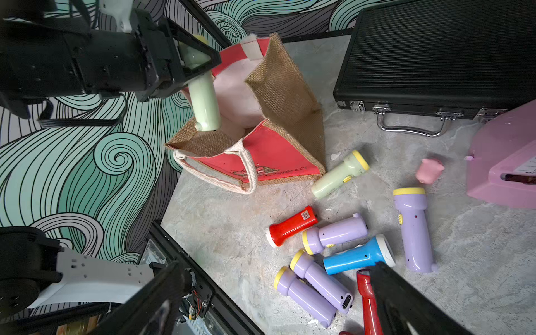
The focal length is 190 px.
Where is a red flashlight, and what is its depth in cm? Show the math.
Position in the image: (296, 224)
Opposite edges: (267, 239), (315, 214)
Span in pixels = sqrt((315 - 267)^2 + (239 - 214)^2) = 54 px
Real span ≈ 11.8 cm
Distance from the camera = focal length * real span / span in pixels = 190 * 11.8 / 54 = 41.5 cm
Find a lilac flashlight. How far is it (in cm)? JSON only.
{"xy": [410, 197], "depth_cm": 31.1}
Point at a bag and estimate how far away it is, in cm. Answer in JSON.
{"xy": [272, 126], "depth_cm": 26.3}
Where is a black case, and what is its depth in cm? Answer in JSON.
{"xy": [436, 56], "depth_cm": 32.9}
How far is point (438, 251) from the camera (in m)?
0.307
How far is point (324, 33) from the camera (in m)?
0.573
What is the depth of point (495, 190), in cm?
25.7
